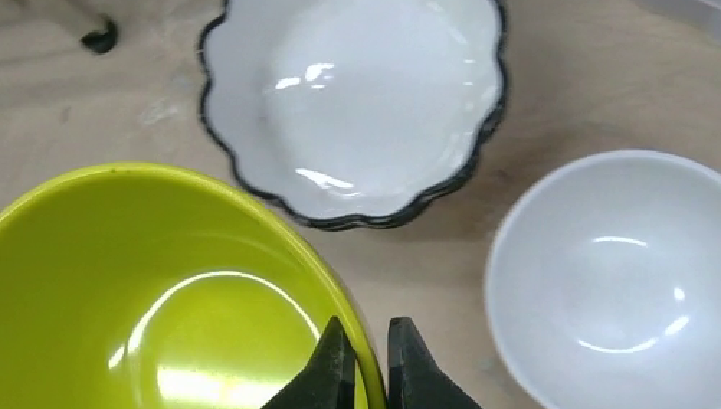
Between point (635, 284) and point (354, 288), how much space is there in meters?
0.138

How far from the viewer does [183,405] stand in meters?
0.170

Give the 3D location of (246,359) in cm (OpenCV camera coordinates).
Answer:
(-3.1, 4.2, 16.8)

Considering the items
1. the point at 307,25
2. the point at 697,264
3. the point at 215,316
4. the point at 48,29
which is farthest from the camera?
the point at 48,29

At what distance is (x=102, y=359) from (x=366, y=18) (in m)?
0.213

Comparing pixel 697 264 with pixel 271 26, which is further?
pixel 271 26

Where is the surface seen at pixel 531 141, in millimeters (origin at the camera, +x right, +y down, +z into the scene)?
(88, -32, 322)

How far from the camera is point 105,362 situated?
6.75 inches

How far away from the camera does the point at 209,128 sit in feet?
0.954

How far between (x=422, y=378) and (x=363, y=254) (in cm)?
23.1

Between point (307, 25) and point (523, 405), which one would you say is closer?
point (523, 405)

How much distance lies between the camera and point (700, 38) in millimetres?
313

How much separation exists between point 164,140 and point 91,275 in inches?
8.76

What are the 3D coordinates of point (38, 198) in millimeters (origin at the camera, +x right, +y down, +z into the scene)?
(-70, -1, 138)

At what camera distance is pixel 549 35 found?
0.330m

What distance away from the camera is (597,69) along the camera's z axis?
1.053 ft

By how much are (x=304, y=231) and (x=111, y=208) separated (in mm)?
197

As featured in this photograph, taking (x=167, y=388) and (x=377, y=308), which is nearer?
(x=167, y=388)

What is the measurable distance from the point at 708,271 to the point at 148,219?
0.232 meters

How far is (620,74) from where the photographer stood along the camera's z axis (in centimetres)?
31.8

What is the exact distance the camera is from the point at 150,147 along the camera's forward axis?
374 mm

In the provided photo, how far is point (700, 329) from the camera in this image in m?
0.264

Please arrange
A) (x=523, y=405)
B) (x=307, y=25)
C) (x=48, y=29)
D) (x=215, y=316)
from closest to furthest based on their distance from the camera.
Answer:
(x=215, y=316), (x=523, y=405), (x=307, y=25), (x=48, y=29)
